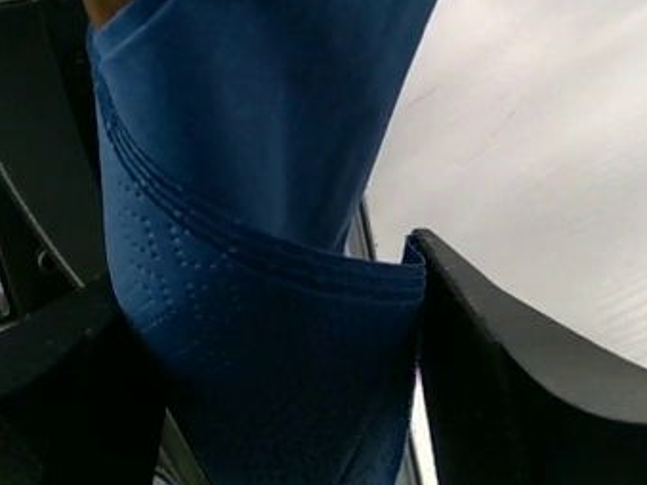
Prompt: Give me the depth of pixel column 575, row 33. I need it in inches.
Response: 14.8

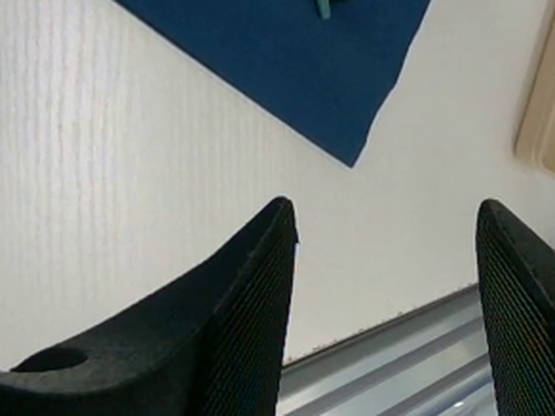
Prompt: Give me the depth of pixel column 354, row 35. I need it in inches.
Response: 13.8

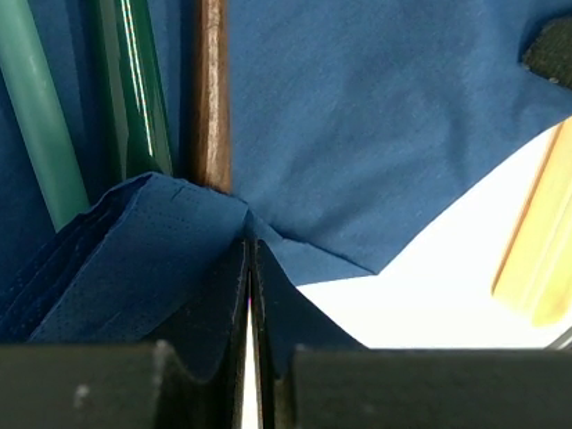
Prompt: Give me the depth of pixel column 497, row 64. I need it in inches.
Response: 7.4

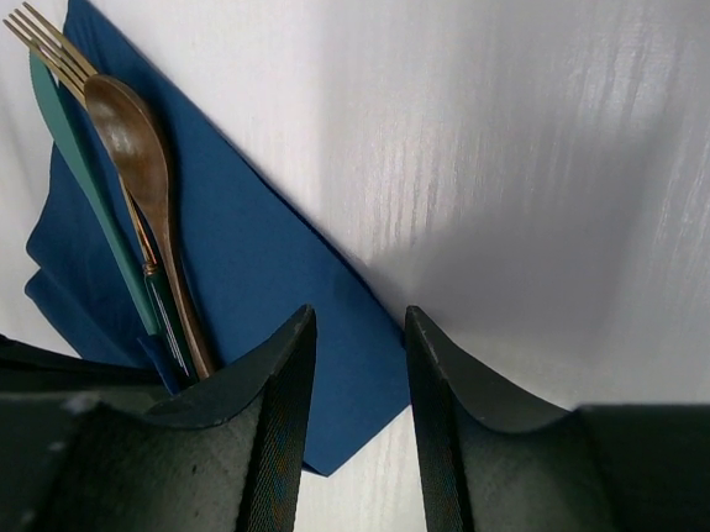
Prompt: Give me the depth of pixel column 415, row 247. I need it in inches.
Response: 5.5

